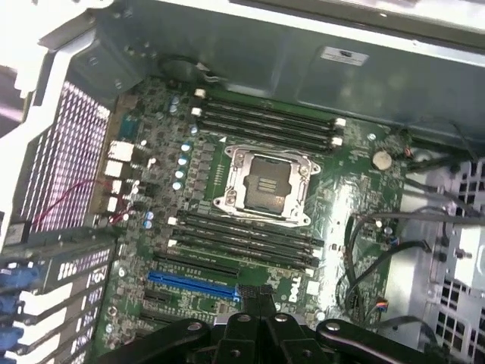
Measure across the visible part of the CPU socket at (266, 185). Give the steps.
Real size ≈ 8.5 cm
Edges: (228, 178), (306, 193)
Size in the image = √((306 − 228)² + (193 − 178)²) = 79 px
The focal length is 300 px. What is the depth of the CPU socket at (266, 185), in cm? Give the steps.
Depth = focal length × real size ÷ size in the image = 300 × 8.5 ÷ 79 = 32.3 cm
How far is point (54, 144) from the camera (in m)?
0.22
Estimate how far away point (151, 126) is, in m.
0.33
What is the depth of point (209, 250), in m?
0.32
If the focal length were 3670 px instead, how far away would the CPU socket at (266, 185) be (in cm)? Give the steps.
Depth = focal length × real size ÷ size in the image = 3670 × 8.5 ÷ 79 = 394.9 cm
